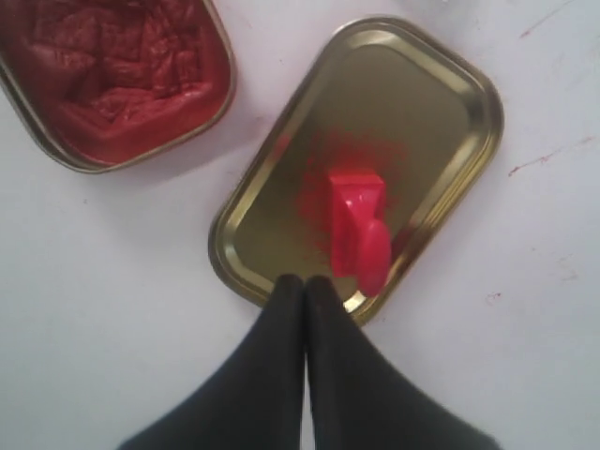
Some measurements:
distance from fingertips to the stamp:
5.5 cm
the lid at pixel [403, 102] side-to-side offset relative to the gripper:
4.4 cm right
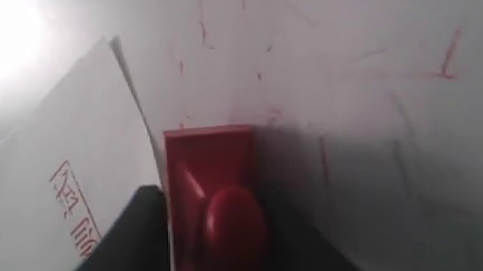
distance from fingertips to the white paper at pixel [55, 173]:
9.2 cm
